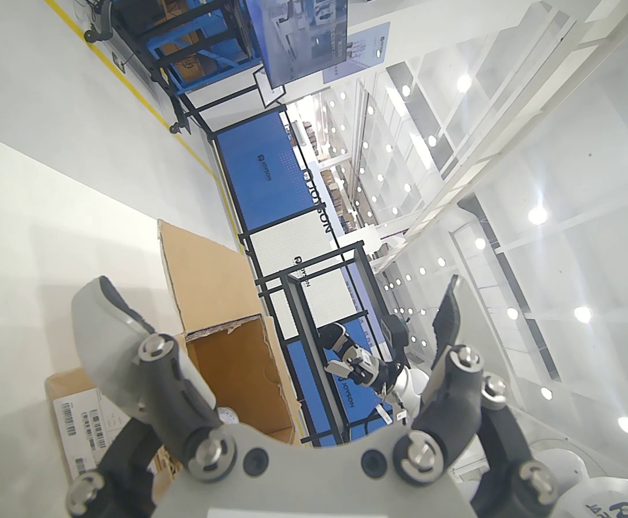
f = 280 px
### Between pixel x=232, y=59 and pixel x=562, y=167, which is nearer the lens?
A) pixel x=232, y=59
B) pixel x=562, y=167
A

### What's the 3D distance pixel x=568, y=354 to pixel x=232, y=59?
A) 21 ft
B) 44 ft
A

### Let me know the depth of pixel x=325, y=87.
A) 12 ft
B) 3 ft
C) 6 ft
D) 1 ft
A

### Which has the larger distance to the camera, pixel x=568, y=354 or pixel x=123, y=68?
A) pixel x=568, y=354
B) pixel x=123, y=68
A

### dist pixel x=562, y=167 to pixel x=271, y=109?
A) 21 ft
B) 29 ft
C) 15 ft
C

### Estimate the distance between the camera and pixel x=50, y=72.
A) 2 ft
B) 4 ft
B

